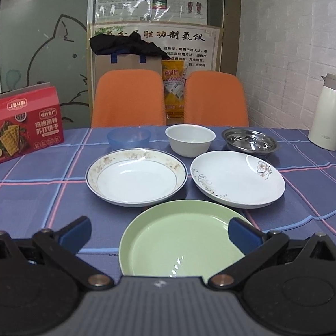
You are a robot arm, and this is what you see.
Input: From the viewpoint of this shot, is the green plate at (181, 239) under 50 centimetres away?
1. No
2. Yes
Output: 2. Yes
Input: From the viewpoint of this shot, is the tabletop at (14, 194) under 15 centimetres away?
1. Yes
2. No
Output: 2. No
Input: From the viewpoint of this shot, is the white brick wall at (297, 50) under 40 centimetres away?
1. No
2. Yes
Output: 1. No
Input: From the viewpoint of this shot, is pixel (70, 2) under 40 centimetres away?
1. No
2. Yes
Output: 1. No
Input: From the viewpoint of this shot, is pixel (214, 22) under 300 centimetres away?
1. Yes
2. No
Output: 1. Yes
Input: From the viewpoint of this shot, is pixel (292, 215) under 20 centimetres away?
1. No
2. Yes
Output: 1. No
